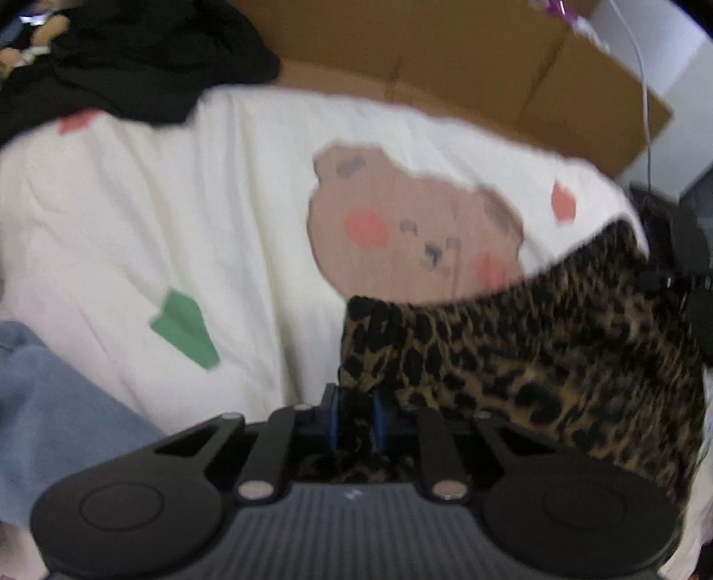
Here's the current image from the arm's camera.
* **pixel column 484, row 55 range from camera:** 33.8 centimetres.
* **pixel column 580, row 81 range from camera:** 31.3 centimetres.
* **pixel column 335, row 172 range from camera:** 28.0 centimetres.
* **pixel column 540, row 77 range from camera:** 33.8 centimetres.
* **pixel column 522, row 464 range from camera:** 6.5 centimetres.
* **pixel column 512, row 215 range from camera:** 31.7 centimetres.
